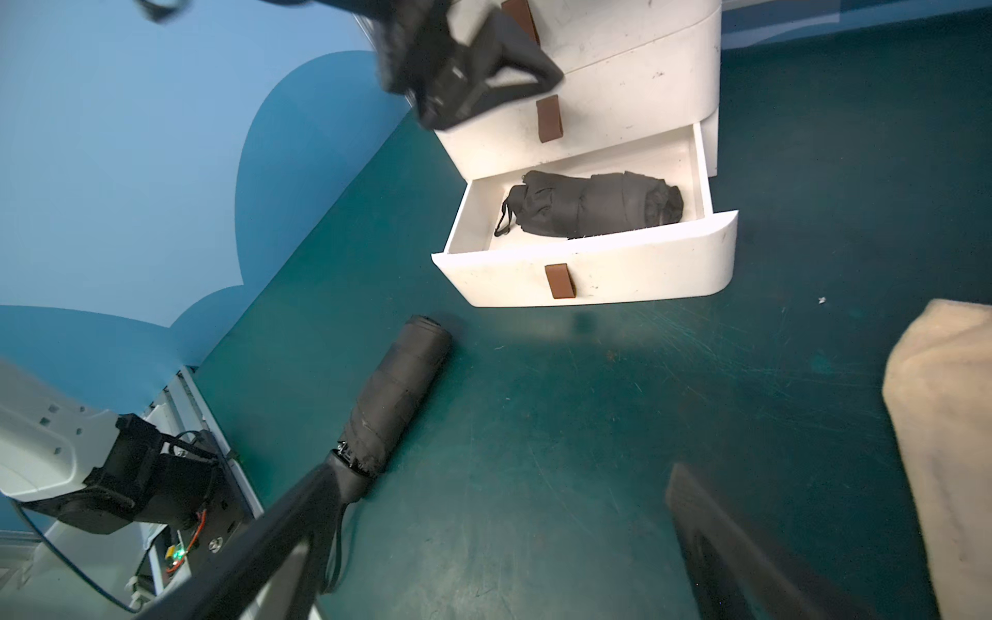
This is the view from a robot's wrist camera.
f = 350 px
### Lateral offset direction of the drawer located at (669, 261) relative to the TCP: left or right?
right

### What is the forward (approach-axis) distance from the jaw tips to the drawer located at (669, 261) (inches)? Just the number.
8

